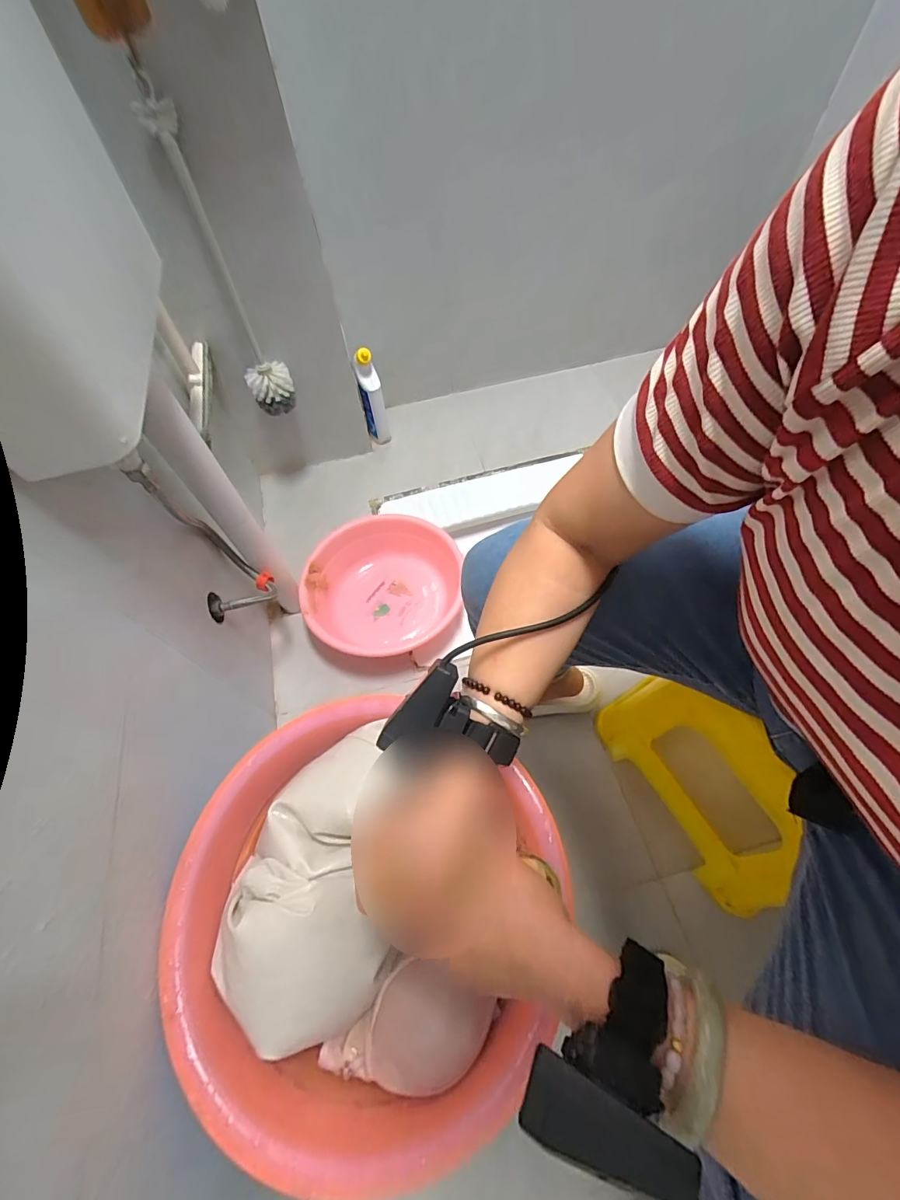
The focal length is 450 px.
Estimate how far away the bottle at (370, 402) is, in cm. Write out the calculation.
Endpoints: (361, 347), (382, 445)
Actual size ≈ 23.0 cm
Apparent size = sqrt((382 - 361)^2 + (445 - 347)^2) = 100 px
Depth = focal length * actual size / apparent size = 450 * 23.0 / 100 = 103.5 cm
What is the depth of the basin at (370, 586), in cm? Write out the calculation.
Endpoints: (298, 586), (460, 586)
Actual size ≈ 31.2 cm
Apparent size = 460 - 298 = 162 px
Depth = focal length * actual size / apparent size = 450 * 31.2 / 162 = 86.7 cm
